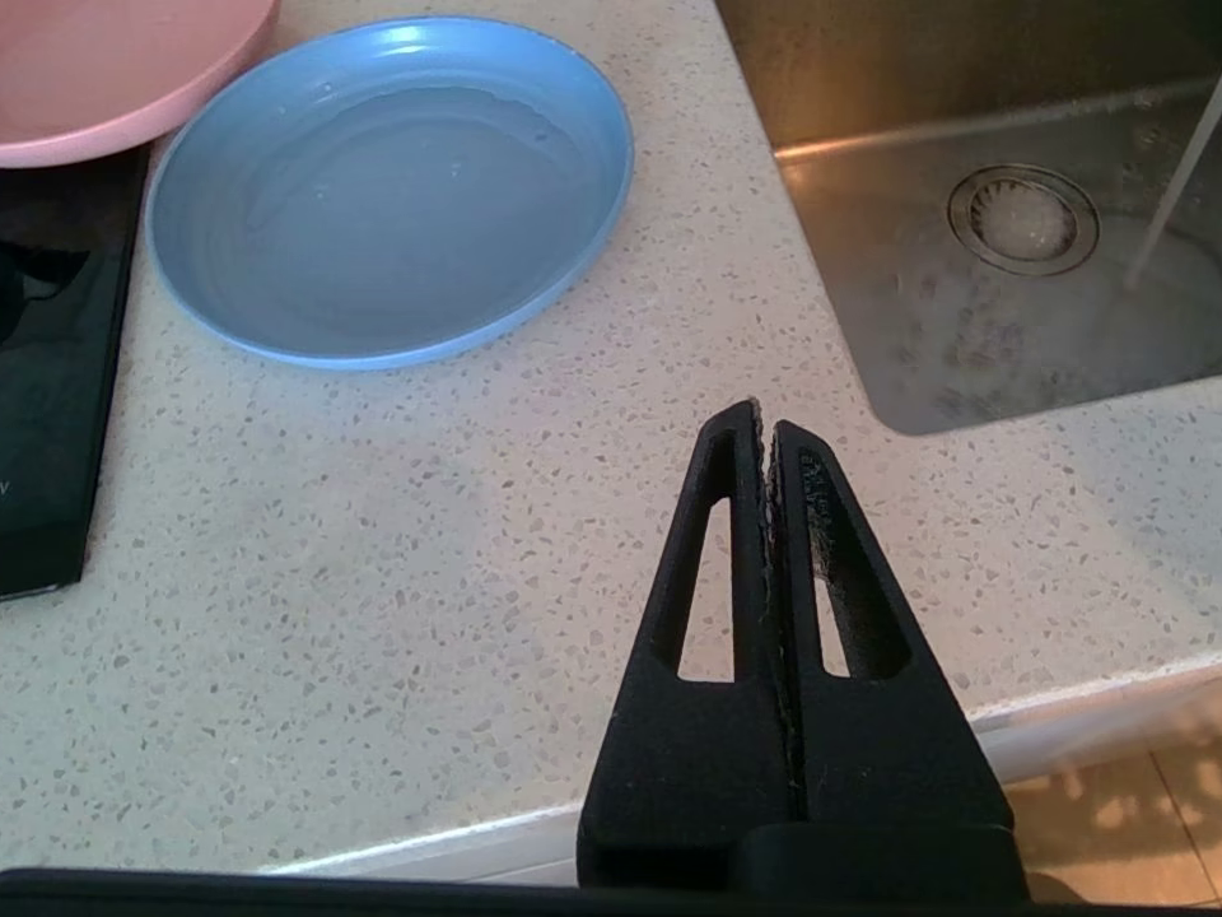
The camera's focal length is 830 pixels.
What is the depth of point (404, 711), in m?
0.28
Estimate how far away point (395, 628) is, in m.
0.29
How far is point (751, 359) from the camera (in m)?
0.33
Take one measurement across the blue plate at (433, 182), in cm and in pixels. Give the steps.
Actual size ≈ 20.4 cm
Endpoints: (151, 258), (632, 130)
Apparent size = √((632 − 151)² + (258 − 130)²) = 498 px
